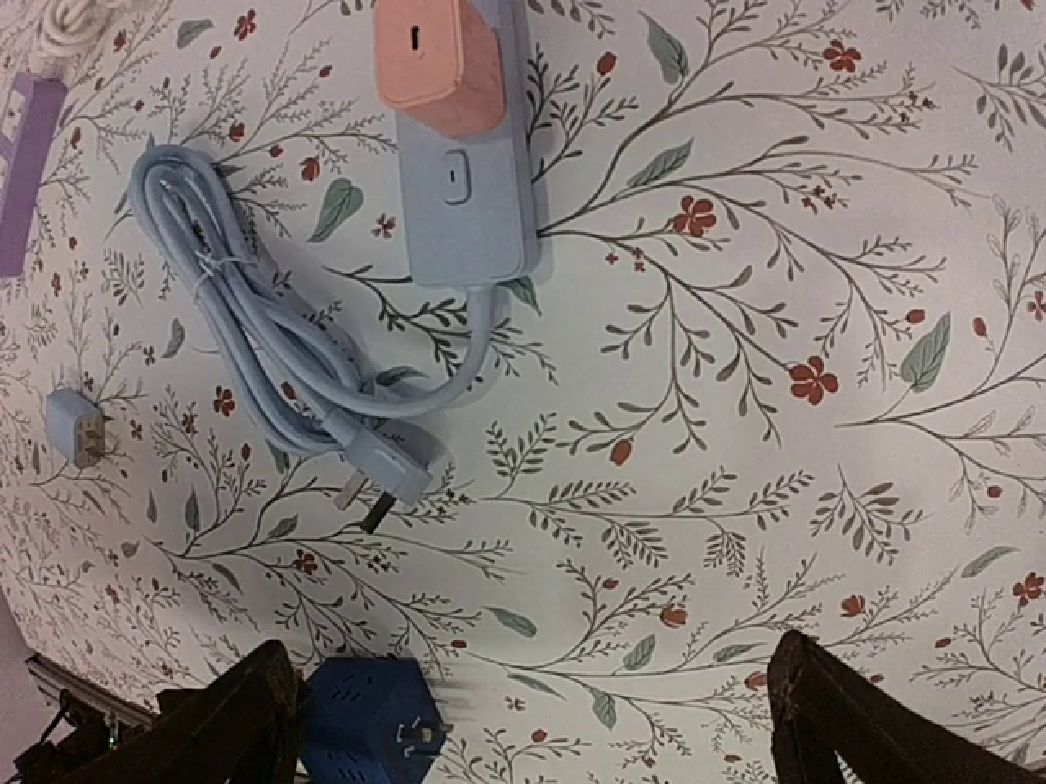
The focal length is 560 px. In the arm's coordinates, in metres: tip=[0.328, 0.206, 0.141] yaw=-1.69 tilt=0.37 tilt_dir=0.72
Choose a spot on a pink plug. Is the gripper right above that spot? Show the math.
Pink plug: at (437, 53)
Spot straight below the gripper: (621, 460)
Offset right in the picture ≈ -0.039 m
Offset up in the picture ≈ 0.136 m
Picture right, in the arm's axes = (cos(yaw), sin(yaw)) = (cos(-1.69), sin(-1.69)) = (-0.119, -0.993)
Picture up, in the arm's axes = (-sin(yaw), cos(yaw)) = (0.993, -0.119)
Move = offset right · picture right + offset up · picture up = -0.039 · (-0.119, -0.993) + 0.136 · (0.993, -0.119) = (0.140, 0.023) m
Goal = tip + move = (0.328, 0.206) + (0.140, 0.023) = (0.468, 0.229) m
Length of the move = √(0.140² + 0.023²) = 0.142 m
Lined up (within 0.02 m)? 0.142 ≥ 0.02, so no
